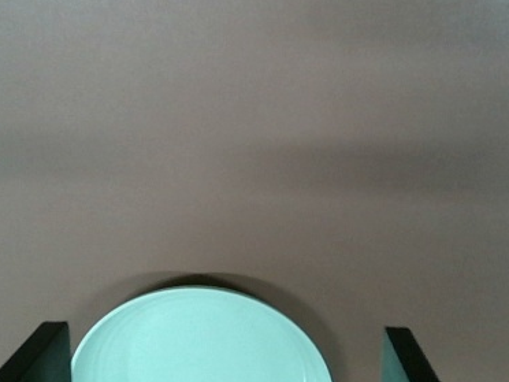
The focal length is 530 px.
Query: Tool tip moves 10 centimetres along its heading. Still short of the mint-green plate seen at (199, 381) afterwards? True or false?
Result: true
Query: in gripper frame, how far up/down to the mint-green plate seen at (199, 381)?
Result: Go 14.0 centimetres down.
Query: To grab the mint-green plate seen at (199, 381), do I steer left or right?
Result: That's left.
